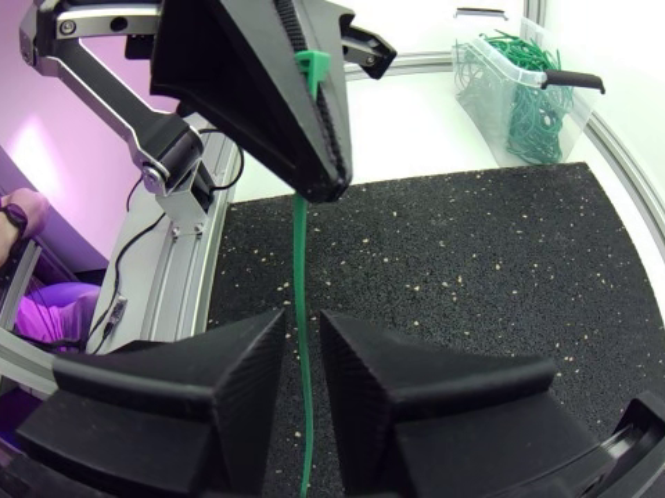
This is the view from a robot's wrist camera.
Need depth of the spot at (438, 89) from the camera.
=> It's 22.2 in away.
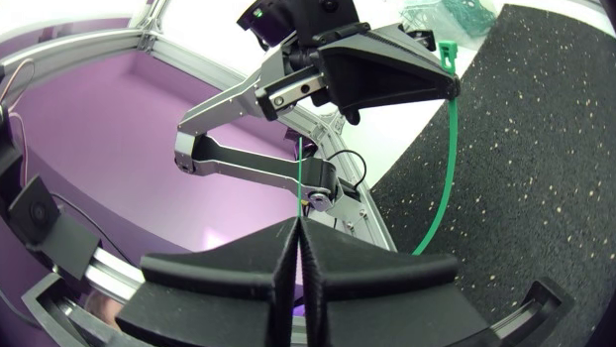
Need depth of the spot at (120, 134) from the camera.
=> It's 51.3 in away.
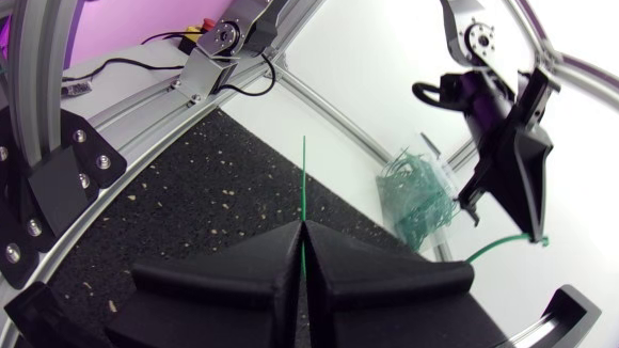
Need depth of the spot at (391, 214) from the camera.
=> It's 20.4 in away.
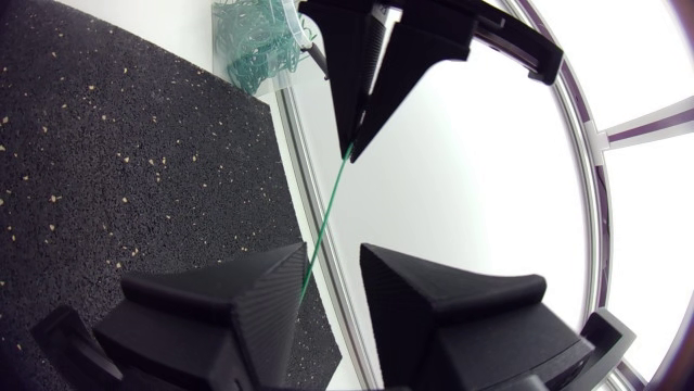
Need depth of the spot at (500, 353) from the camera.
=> It's 1.1 in away.
